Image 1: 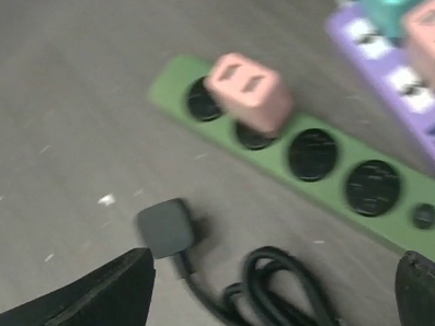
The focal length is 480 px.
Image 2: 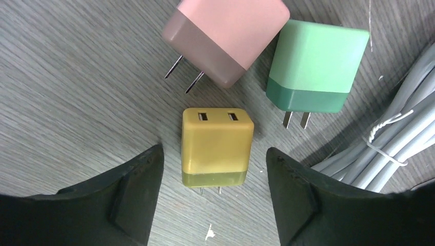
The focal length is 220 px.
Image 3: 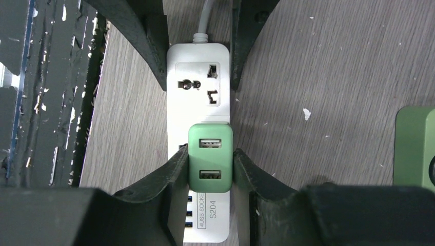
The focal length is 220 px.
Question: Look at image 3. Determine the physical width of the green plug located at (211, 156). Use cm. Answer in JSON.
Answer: {"estimate_cm": 2.5}

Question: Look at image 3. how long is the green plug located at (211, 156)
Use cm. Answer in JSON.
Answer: {"estimate_cm": 4.0}

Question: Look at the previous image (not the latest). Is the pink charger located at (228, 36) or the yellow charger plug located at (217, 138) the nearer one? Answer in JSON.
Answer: {"estimate": "pink charger"}

